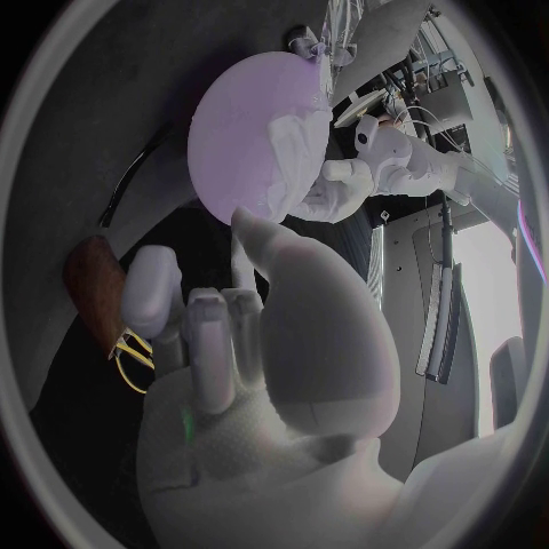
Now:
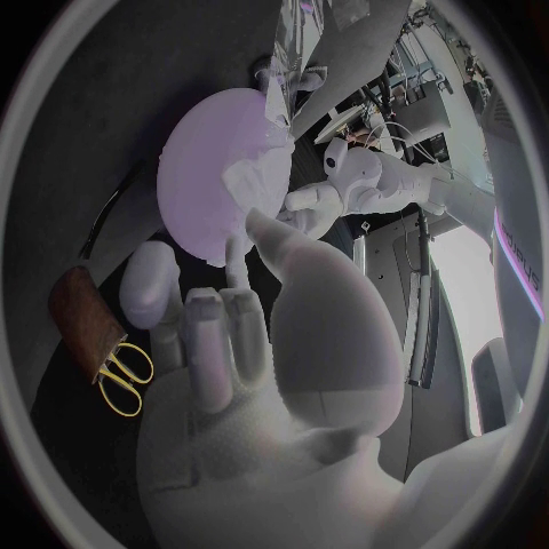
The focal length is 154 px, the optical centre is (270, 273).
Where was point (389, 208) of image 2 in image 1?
[417, 192]
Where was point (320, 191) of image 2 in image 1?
[355, 164]
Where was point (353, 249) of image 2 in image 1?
[372, 239]
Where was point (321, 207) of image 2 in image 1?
[354, 182]
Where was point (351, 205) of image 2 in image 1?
[381, 184]
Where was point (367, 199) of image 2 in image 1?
[397, 179]
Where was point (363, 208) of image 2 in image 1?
[392, 189]
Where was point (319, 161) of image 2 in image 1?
[338, 147]
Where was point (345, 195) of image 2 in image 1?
[376, 172]
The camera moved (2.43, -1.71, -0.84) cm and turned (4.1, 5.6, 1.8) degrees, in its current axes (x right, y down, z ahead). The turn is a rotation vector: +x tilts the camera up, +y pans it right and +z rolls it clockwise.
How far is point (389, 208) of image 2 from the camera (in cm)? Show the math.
In image 1: (417, 192)
Lens distortion: too large to triangulate
Depth ≈ 26.3 cm
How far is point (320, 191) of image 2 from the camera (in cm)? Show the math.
In image 1: (355, 164)
Lens distortion: too large to triangulate
Depth ≈ 21.1 cm
